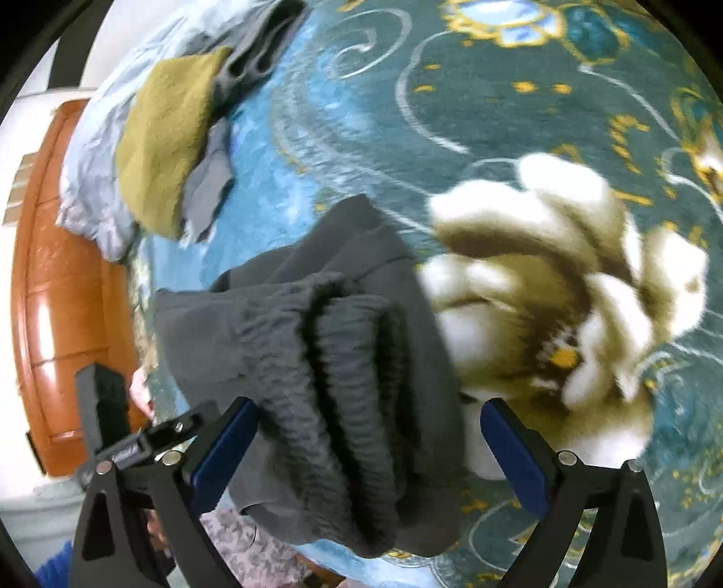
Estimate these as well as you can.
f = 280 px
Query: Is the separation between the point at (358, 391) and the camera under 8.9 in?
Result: Yes.
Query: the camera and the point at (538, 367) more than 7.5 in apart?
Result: No.
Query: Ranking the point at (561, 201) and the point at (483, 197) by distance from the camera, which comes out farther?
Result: The point at (483, 197).
